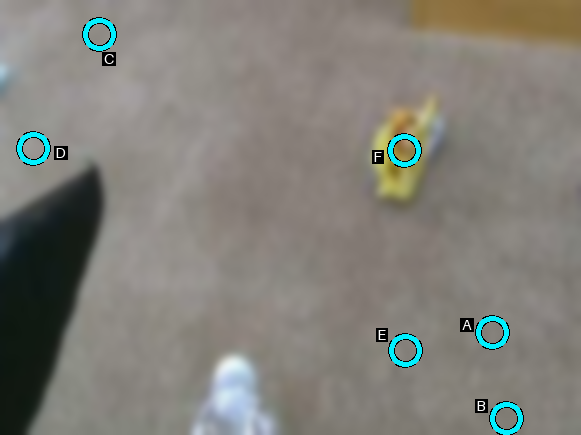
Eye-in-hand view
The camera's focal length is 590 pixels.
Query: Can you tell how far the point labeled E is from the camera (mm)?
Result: 456 mm
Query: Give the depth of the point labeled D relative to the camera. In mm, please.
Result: 674 mm
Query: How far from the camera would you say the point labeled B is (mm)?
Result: 413 mm
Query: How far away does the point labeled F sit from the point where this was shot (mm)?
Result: 550 mm
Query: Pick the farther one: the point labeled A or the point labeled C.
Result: the point labeled C
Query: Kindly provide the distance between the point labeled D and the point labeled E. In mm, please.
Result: 461 mm
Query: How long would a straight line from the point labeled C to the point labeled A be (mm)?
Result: 598 mm
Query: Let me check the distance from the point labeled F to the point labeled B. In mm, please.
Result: 210 mm
